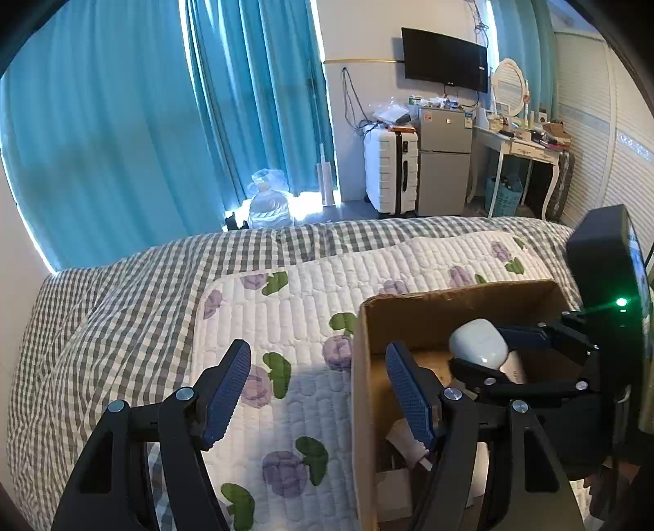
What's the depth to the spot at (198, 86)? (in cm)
Approximately 127.7 cm.
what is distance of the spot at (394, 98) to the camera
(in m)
Depth: 1.423 m.
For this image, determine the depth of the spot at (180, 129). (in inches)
About 46.7 in from the camera.
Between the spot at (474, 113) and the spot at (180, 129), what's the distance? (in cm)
Roughly 212.0 cm.
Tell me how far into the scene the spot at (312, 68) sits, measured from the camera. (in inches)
About 53.1 in.
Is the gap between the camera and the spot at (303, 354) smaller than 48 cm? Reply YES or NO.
YES
